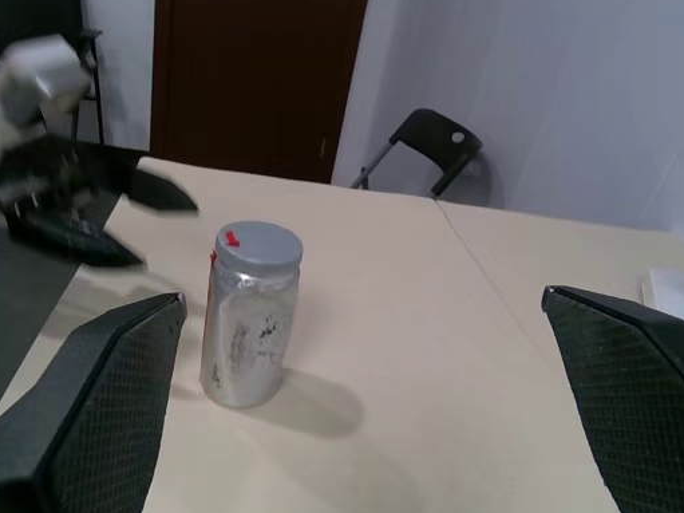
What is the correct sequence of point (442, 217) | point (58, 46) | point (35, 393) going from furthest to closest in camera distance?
point (442, 217)
point (58, 46)
point (35, 393)

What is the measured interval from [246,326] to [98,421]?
23.7cm

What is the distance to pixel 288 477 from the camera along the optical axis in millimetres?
300

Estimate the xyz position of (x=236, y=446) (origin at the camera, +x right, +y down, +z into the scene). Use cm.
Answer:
(-6.3, 11.4, 31.4)

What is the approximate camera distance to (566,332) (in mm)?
97

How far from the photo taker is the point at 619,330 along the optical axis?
80mm

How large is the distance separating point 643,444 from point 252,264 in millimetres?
230

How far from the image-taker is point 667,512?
0.069 metres

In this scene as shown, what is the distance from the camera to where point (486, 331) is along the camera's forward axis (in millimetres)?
477

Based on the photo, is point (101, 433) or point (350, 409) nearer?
point (101, 433)

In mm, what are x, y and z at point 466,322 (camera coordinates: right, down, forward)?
(113, 60, 484)

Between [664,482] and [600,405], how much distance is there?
0.054 feet

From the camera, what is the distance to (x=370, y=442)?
335 millimetres

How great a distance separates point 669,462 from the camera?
6.9cm

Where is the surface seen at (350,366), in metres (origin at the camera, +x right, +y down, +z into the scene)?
(0.006, 0.081, 0.394)

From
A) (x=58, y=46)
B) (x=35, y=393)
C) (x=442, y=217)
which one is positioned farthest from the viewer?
(x=442, y=217)

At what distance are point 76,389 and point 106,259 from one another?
0.263 metres

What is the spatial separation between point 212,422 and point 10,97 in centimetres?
21.4

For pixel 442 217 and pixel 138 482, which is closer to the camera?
pixel 138 482

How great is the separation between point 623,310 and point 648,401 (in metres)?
0.015

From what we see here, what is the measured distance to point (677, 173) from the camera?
32.71 inches

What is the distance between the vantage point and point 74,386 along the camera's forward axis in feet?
0.211
